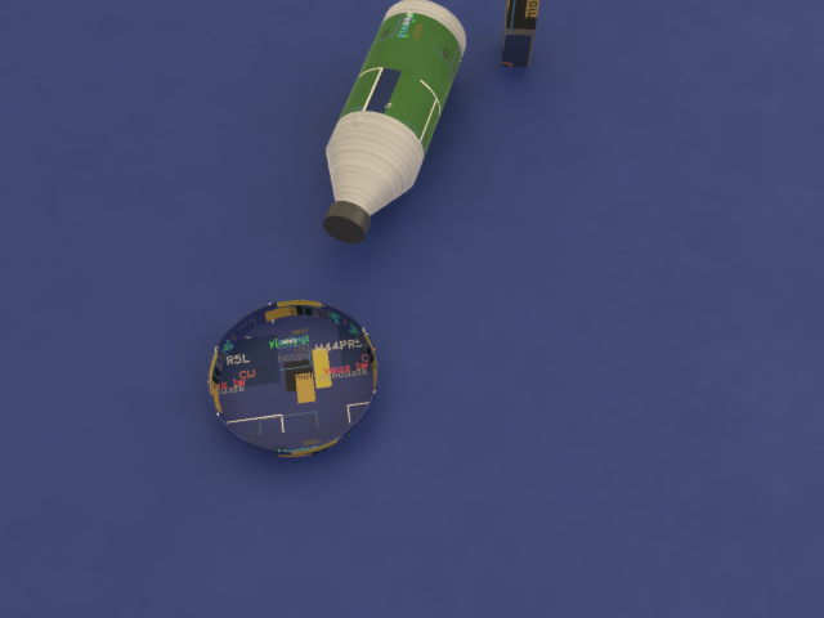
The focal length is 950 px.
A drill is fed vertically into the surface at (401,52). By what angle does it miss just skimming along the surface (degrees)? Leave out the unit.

87

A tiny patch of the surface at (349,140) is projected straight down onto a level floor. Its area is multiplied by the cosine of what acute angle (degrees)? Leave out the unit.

37

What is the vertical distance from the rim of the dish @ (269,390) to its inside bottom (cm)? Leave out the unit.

1.5

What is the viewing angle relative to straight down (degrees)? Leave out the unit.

30

